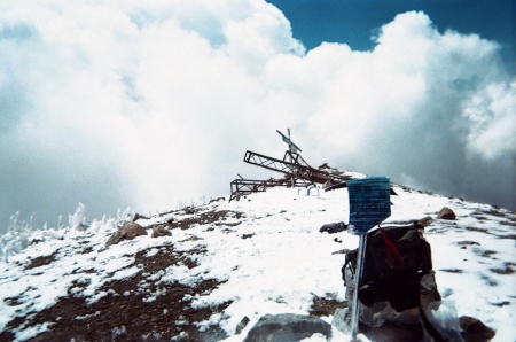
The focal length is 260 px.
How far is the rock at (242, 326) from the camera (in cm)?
441.4
